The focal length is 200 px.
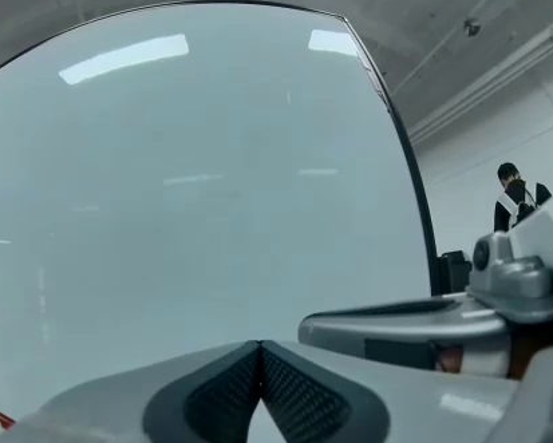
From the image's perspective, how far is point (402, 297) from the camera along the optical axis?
0.216 metres

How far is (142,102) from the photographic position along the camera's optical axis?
8.15 inches

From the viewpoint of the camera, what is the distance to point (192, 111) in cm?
21.7

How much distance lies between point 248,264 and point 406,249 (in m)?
0.192

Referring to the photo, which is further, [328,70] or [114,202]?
[328,70]

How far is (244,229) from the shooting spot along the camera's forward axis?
20.0 cm

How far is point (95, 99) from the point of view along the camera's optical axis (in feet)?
0.635

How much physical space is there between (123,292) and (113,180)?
12.4 cm

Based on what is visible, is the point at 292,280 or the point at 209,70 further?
the point at 209,70

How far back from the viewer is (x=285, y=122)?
0.240m

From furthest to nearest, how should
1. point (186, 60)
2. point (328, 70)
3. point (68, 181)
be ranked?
point (328, 70) > point (186, 60) > point (68, 181)

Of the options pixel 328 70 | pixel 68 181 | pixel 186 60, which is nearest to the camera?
pixel 68 181

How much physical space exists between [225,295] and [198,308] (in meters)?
0.030

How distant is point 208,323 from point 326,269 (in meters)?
0.131

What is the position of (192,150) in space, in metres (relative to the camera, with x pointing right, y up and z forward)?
(-0.092, 0.080, 0.207)

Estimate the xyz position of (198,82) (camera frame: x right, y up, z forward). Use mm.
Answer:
(-98, 188, 230)

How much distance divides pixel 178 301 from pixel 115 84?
30.6 centimetres

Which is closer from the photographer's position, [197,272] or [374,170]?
[197,272]

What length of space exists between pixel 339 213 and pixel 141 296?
22.7 centimetres

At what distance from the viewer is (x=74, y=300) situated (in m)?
0.142

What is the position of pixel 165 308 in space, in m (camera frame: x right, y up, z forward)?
(-0.106, -0.084, 0.166)

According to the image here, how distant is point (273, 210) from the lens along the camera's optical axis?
211 millimetres

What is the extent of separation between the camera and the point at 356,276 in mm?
212
